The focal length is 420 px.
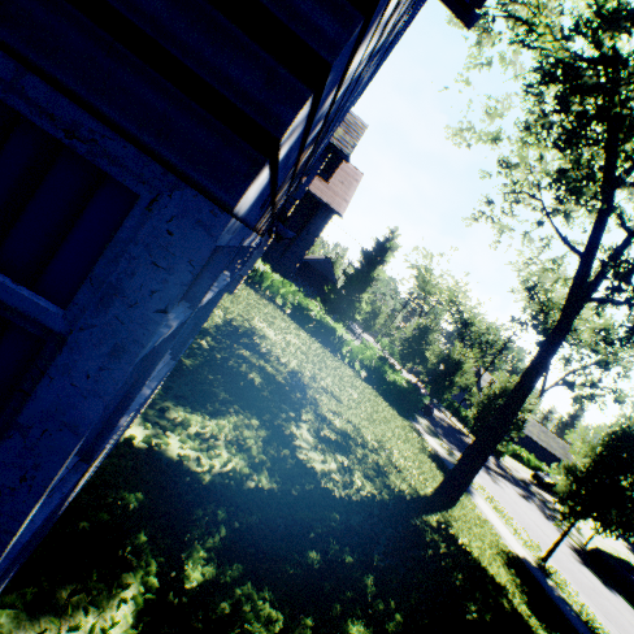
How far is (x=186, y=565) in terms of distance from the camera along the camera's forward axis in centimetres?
362

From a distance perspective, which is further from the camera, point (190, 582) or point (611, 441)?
point (611, 441)

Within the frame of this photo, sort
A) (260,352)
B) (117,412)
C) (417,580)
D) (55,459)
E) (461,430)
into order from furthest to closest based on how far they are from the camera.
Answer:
(461,430) → (260,352) → (417,580) → (117,412) → (55,459)

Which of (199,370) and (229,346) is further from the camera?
(229,346)

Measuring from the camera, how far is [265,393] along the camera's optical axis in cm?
905

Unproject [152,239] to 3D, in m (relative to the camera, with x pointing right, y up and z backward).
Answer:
(-0.46, 0.21, -1.22)

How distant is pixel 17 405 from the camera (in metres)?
1.32

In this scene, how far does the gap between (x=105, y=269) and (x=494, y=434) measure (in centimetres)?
1474

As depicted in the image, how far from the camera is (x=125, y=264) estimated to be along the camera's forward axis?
4.03 feet

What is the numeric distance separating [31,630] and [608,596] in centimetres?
2402

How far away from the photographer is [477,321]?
54.6 m

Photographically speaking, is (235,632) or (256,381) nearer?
(235,632)

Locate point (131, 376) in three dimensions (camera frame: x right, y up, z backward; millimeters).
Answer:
(-944, -314, -2213)

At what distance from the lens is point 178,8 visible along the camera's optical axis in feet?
3.77

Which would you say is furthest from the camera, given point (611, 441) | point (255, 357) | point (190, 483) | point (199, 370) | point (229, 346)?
point (611, 441)

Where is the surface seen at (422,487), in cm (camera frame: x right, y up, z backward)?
(329, -529, -1232)

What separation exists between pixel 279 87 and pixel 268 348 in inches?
479

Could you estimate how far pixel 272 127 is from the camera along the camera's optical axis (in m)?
1.22

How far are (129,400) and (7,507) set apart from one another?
0.98m

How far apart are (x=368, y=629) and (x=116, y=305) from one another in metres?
4.56

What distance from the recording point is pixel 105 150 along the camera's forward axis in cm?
118

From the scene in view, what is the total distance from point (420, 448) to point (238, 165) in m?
20.0

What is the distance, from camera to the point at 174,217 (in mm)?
1220
